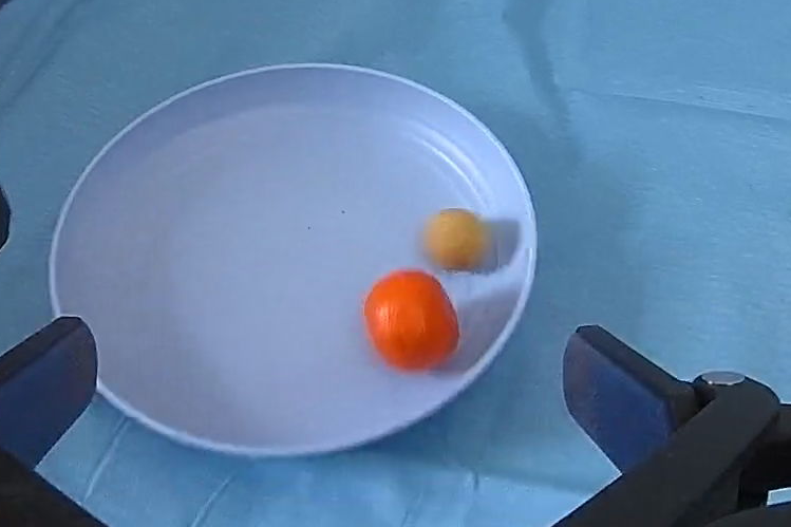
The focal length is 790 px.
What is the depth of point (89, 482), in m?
0.259
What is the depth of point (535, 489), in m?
0.244
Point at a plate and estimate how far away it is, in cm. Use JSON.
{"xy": [224, 240], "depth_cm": 33.0}
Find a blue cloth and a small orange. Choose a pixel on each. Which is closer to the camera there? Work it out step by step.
Blue cloth: pixel (705, 101), depth ≈ 36.4 cm
Small orange: pixel (406, 312), depth ≈ 26.5 cm
Compare the depths: 26.5 < 36.4
Closer: small orange
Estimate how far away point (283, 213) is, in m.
0.338
